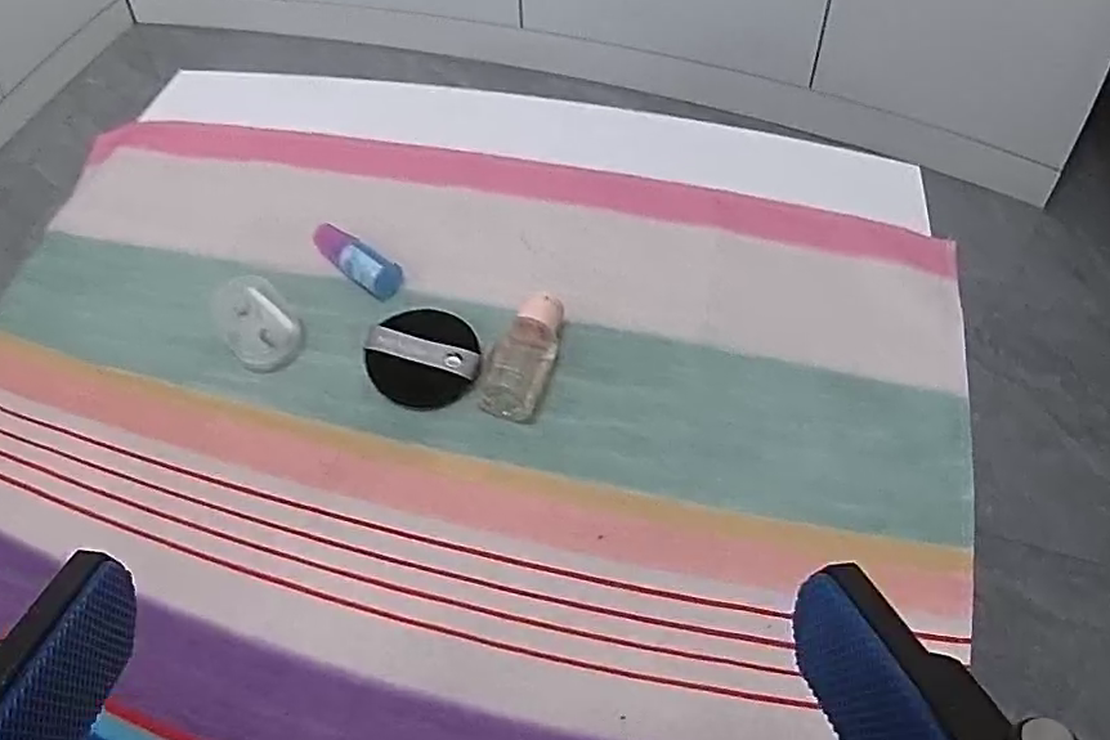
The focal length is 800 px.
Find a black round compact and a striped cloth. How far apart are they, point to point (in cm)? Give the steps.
Black round compact: pixel (424, 358), depth: about 37.1 cm
Striped cloth: pixel (459, 702), depth: about 28.8 cm
Difference across the image: about 13.4 cm
Depth difference = 37.1 - 28.8 = 8.3 cm
Total distance = sqrt(difference across the image^2 + depth difference^2) = sqrt(13.4^2 + 8.3^2) = 15.8 cm
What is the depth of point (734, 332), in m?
0.382
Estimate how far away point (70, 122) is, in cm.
134.3
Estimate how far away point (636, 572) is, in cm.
31.4
